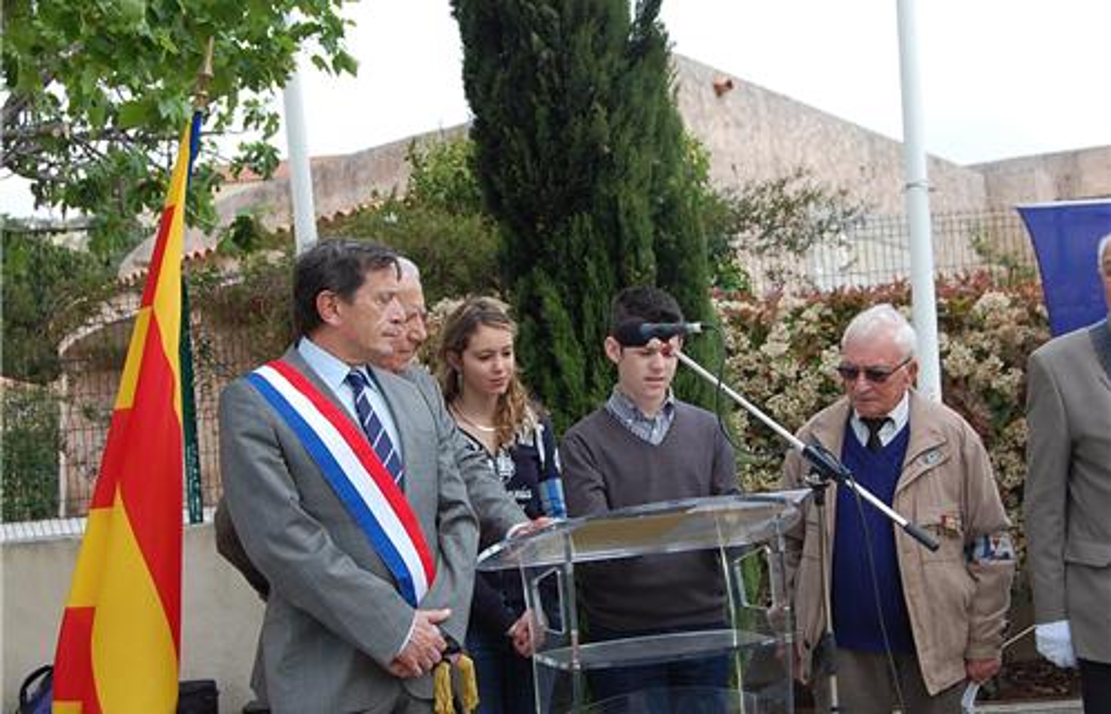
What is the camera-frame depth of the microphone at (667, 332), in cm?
505.9
